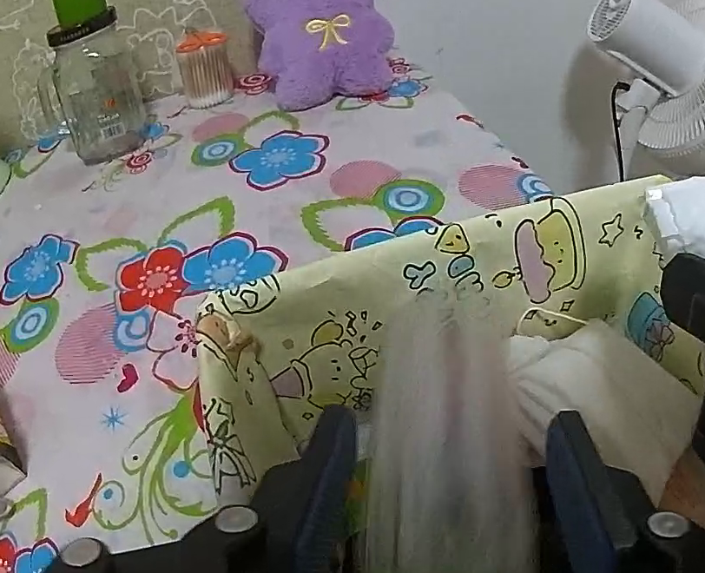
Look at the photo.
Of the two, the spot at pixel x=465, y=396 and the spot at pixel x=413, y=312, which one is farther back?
The spot at pixel x=413, y=312
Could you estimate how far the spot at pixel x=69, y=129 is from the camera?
0.452 meters
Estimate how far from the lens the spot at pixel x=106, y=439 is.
0.249 meters
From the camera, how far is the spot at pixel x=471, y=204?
0.354 meters
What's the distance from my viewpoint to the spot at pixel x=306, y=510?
0.084 meters
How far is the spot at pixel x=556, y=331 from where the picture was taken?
0.218 meters
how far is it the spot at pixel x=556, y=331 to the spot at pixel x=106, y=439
0.227 meters
